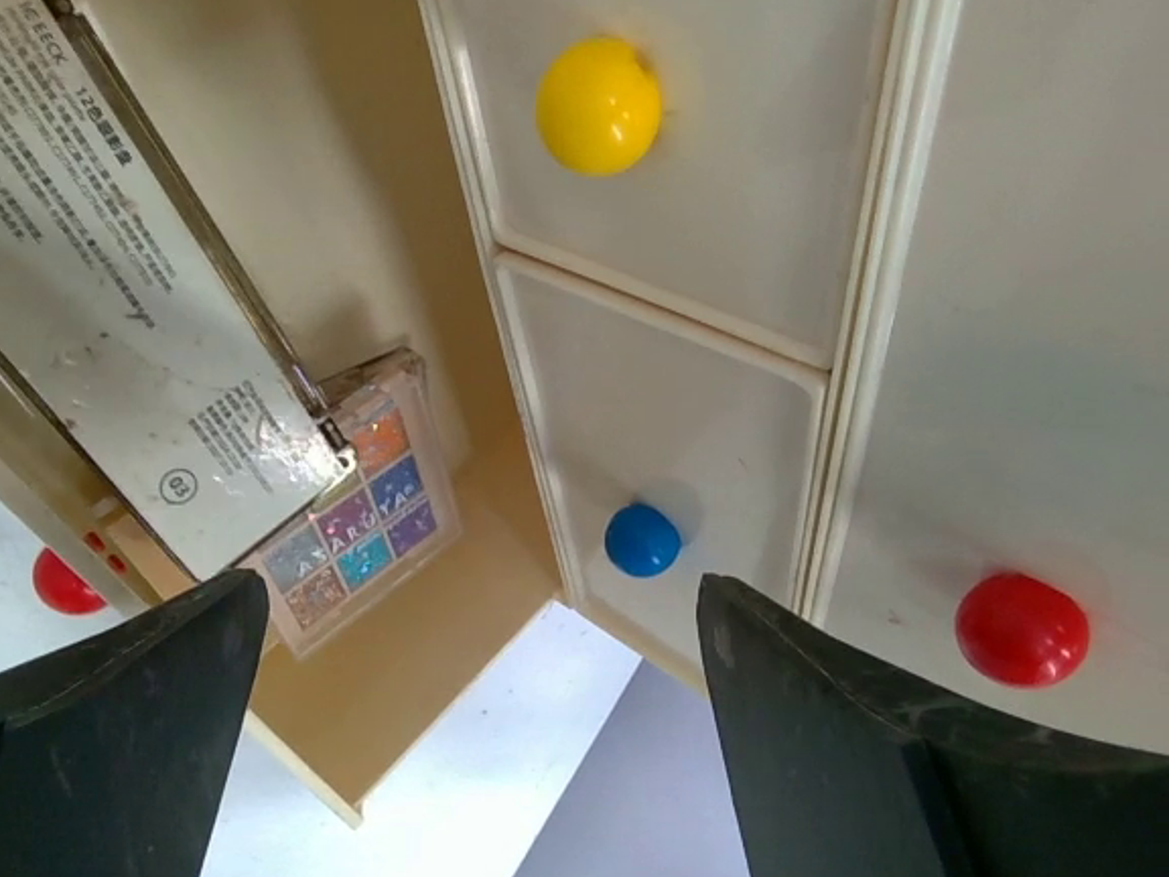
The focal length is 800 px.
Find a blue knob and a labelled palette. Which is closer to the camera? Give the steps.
Blue knob: at (642, 538), depth ≈ 19.9 cm
Labelled palette: at (96, 279), depth ≈ 16.2 cm
Compare the depths: 16.2 < 19.9
Closer: labelled palette
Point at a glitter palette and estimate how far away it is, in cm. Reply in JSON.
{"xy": [358, 526], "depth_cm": 24.9}
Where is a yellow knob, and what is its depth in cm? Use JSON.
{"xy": [599, 106], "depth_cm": 11.5}
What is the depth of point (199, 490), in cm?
18.7
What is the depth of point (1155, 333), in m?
0.092
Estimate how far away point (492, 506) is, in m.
0.308
